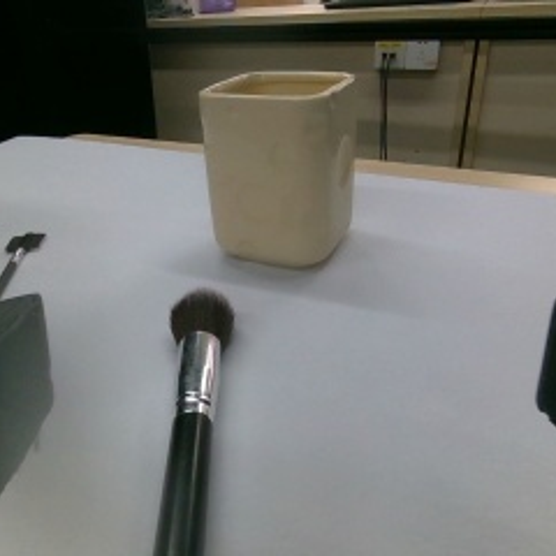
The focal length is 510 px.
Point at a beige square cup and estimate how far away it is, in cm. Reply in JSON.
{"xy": [276, 114], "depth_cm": 27.4}
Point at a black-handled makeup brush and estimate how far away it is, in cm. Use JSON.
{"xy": [202, 318], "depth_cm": 24.8}
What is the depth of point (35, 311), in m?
0.083
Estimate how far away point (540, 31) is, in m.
0.940
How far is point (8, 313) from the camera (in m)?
0.079
